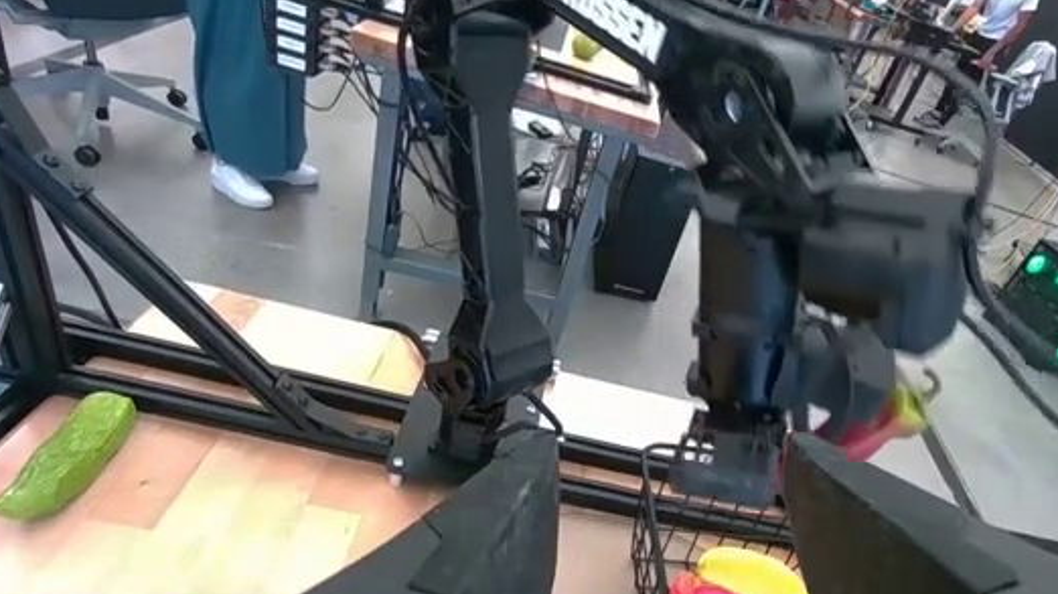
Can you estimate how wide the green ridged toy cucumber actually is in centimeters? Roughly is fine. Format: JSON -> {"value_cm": 4}
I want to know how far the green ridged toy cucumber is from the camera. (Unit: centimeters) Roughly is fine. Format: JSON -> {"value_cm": 47}
